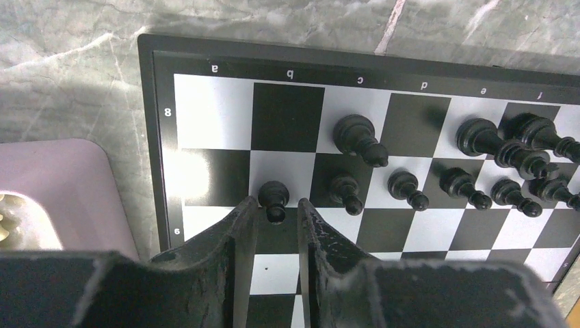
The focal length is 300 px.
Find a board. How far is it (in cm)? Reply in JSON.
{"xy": [248, 102], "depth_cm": 13.0}
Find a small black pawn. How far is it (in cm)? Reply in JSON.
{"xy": [506, 189], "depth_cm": 16.5}
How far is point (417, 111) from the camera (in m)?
0.143
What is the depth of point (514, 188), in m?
0.164
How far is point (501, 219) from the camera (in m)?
0.181
